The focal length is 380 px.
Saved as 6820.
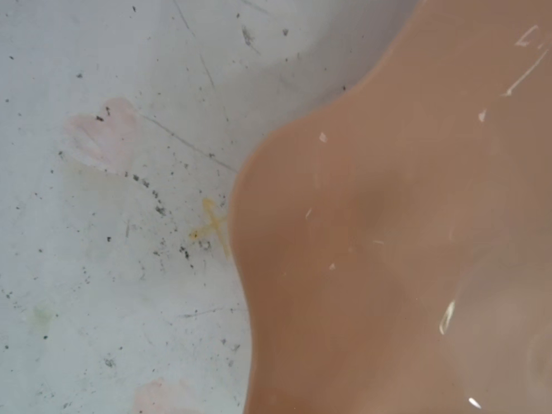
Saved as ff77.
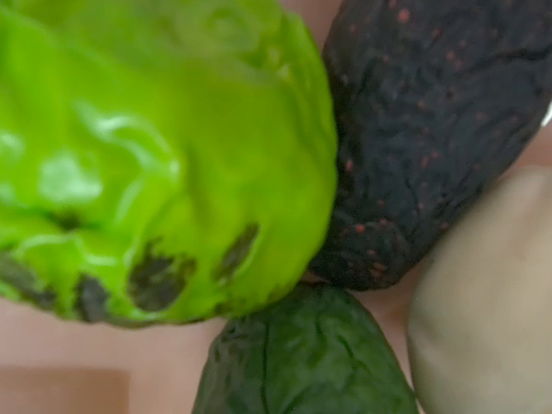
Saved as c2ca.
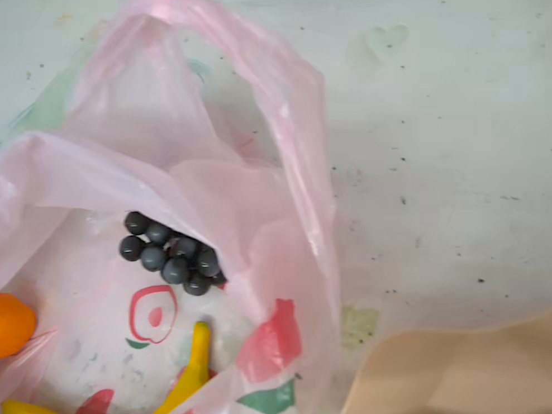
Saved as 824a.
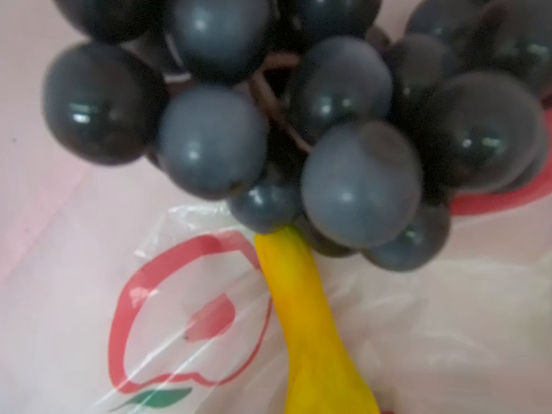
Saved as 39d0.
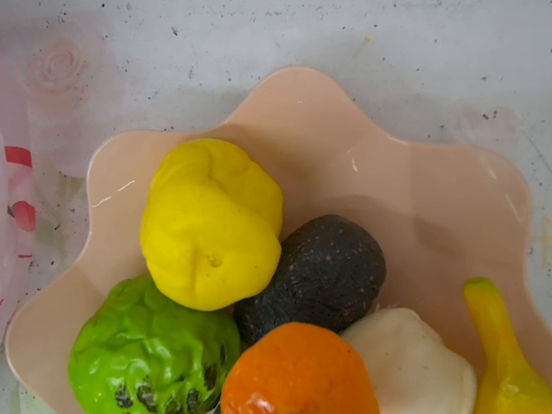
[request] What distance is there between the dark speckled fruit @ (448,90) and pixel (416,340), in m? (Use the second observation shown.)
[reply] 0.054 m.
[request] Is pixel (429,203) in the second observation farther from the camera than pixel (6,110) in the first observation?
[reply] No.
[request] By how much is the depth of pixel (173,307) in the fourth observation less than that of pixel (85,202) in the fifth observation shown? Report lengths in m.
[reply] 0.150 m.
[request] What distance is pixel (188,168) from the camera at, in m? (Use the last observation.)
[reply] 0.156 m.
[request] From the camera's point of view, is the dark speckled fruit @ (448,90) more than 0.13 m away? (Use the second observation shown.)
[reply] No.
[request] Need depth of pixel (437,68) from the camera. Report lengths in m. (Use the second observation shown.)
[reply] 0.068 m.
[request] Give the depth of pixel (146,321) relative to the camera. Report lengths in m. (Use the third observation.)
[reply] 0.304 m.
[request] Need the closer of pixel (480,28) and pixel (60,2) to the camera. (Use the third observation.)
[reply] Pixel (480,28).
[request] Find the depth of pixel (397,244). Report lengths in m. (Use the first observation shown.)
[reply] 0.157 m.
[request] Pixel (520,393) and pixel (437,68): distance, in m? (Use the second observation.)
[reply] 0.061 m.
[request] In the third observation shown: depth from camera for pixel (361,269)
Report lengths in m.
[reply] 0.263 m.
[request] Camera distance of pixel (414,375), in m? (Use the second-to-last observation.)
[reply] 0.093 m.
